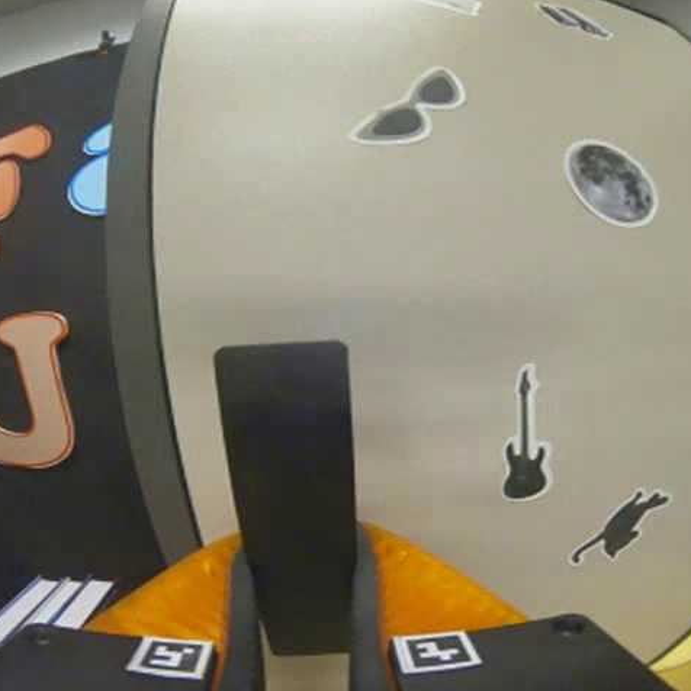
For my lab report, what is the width of the black upright handle, in centimetres?

Just about 2.9 centimetres.

Need to know the nearer one: the black upright handle or the white cabinet door.

The black upright handle is nearer.

